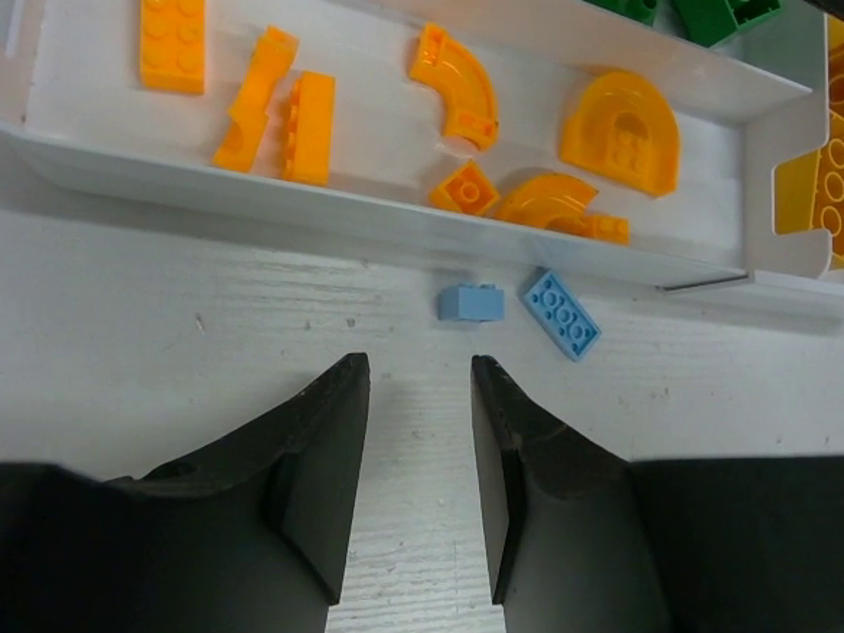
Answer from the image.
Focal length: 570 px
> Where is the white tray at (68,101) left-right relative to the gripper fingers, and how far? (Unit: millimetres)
Left: 95 mm
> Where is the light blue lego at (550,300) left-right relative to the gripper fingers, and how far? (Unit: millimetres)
Right: 42 mm
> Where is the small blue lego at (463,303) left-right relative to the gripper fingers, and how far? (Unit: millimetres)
Right: 11 mm
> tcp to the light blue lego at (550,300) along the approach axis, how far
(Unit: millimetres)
About 47 mm
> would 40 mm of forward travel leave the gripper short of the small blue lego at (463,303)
Nope
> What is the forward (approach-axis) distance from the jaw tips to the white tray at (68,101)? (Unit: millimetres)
About 54 mm
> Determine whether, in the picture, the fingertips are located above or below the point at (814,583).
Above
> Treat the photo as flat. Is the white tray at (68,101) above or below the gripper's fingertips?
Above
